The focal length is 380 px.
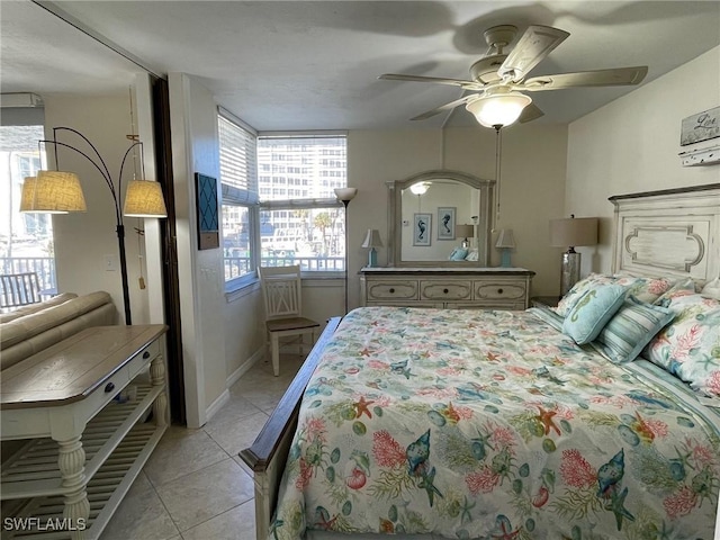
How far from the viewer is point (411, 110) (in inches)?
132

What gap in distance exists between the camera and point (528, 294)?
3.79 meters

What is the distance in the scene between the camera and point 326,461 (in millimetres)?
1345

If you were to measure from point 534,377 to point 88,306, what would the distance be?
239cm

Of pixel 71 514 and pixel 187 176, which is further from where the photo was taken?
pixel 187 176

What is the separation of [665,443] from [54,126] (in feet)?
9.41

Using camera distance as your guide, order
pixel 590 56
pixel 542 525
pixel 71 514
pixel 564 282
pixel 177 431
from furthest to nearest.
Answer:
pixel 564 282, pixel 177 431, pixel 590 56, pixel 71 514, pixel 542 525

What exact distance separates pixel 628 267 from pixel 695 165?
2.94 ft

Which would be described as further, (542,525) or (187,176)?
(187,176)

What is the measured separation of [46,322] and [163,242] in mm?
904

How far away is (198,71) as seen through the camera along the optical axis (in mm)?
2475

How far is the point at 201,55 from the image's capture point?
2236 mm

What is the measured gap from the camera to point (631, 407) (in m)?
1.38

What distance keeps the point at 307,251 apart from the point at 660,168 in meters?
3.25

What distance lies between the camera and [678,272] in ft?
7.91

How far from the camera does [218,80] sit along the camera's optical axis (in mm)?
2641

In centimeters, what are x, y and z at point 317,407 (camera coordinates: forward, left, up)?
(143, 16, -53)

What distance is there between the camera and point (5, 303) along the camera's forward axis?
4.92 feet

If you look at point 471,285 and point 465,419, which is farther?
point 471,285

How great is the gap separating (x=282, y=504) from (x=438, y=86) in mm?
2727

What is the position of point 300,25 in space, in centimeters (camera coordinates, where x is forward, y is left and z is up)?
(190, 30, 124)

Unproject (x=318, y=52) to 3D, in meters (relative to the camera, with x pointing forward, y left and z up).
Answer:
(2.21, 0.24, 1.28)

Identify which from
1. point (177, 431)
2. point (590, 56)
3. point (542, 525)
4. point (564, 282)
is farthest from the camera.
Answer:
point (564, 282)
